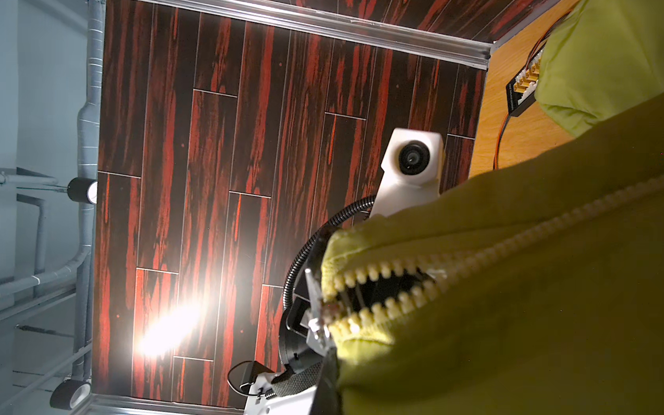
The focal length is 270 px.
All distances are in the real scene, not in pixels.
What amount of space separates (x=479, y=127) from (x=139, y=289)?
3.201ft

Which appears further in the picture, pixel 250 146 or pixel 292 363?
pixel 250 146

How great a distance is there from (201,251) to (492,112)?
0.795 metres

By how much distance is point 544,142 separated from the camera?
1.392 feet

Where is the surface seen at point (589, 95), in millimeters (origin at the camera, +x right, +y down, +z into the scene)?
(321, -131, 318)

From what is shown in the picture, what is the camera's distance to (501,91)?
558 millimetres

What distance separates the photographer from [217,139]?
705 millimetres

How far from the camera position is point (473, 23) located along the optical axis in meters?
0.588

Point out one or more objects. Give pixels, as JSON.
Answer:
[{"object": "zipper", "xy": [377, 292]}]

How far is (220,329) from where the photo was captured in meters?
0.756

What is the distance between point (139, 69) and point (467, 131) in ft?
2.846

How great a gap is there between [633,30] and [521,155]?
22.9 cm

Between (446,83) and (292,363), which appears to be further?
(446,83)

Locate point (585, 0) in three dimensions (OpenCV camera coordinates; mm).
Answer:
(299, -229, 302)

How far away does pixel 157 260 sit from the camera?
2.409 ft

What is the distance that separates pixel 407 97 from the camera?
0.703 metres

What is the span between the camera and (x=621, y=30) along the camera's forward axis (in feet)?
0.896

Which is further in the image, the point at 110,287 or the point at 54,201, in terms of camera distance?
the point at 54,201
